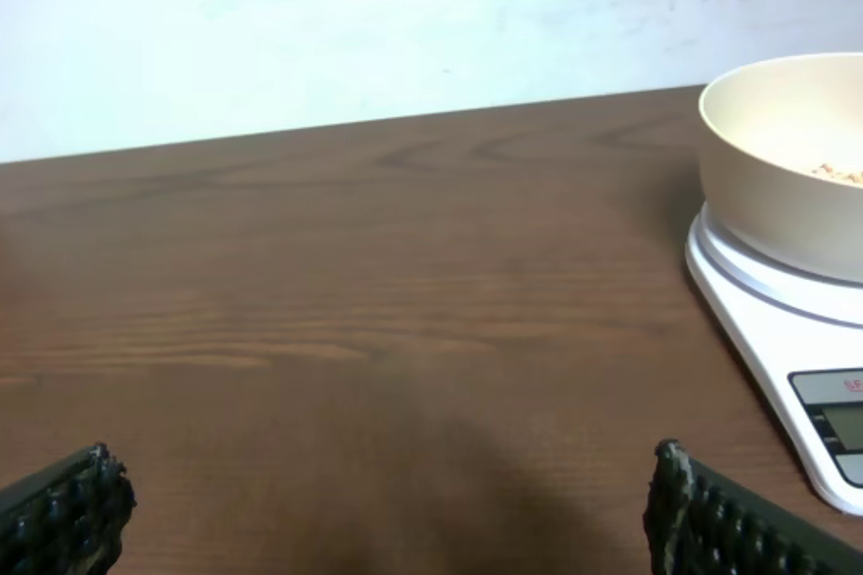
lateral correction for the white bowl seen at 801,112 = right
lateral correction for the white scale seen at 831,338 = right
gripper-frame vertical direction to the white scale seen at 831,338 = down
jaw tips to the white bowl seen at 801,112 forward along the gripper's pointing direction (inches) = 11.3
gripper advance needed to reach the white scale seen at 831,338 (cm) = 15.8
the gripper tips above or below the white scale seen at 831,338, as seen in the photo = below
